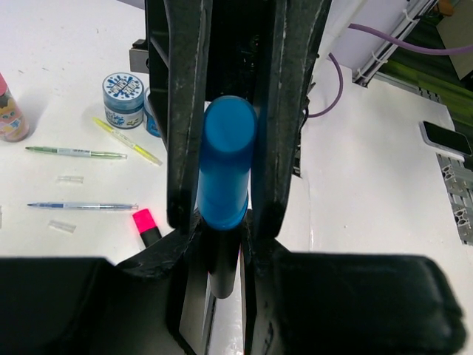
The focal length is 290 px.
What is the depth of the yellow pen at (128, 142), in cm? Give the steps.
Actual span: about 14.4 cm
Edge pixels: (92, 118), (161, 164)
Span in the image = sqrt((161 - 92)^2 + (164 - 118)^2) = 83 px
Distance = focal length * actual span / span in the image = 290 * 14.4 / 83 = 50.3 cm
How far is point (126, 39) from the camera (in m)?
0.61
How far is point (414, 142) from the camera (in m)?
0.73
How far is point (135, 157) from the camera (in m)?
0.48
